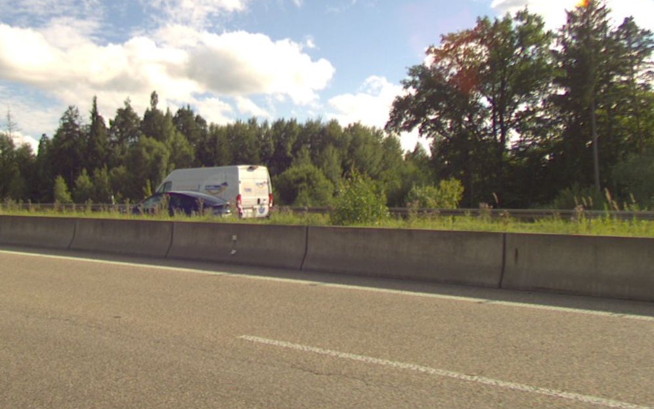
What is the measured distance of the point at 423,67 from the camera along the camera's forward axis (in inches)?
3007

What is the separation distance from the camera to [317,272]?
11777 mm

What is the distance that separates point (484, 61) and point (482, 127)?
9.27 meters

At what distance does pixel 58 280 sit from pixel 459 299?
6.31 metres

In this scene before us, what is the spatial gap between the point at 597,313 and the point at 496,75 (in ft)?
213

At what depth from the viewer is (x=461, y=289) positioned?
10174mm

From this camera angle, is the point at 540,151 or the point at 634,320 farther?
the point at 540,151

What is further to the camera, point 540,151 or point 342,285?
point 540,151

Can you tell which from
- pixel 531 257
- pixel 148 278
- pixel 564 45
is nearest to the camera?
pixel 531 257

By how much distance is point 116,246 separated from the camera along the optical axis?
14769 millimetres

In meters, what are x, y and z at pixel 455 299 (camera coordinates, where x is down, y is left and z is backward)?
(1.23, -1.66, -9.22)

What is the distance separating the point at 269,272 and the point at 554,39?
216ft

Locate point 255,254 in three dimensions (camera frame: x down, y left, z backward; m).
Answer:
(0.94, 1.39, -12.65)

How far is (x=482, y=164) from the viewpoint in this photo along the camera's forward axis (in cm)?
7151

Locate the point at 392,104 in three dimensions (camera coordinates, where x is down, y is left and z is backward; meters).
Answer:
(-10.80, -7.03, -74.45)

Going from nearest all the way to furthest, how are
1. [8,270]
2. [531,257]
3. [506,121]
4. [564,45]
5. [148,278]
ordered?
1. [531,257]
2. [148,278]
3. [8,270]
4. [564,45]
5. [506,121]

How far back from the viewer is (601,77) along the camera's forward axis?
6757 centimetres

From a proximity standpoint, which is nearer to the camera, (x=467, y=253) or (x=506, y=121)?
(x=467, y=253)

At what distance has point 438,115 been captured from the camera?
78.7 meters

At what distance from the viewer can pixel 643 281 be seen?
30.7 feet

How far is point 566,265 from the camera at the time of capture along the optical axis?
9.89m

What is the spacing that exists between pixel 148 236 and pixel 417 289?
22.4 ft

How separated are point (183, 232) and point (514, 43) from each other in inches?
2486
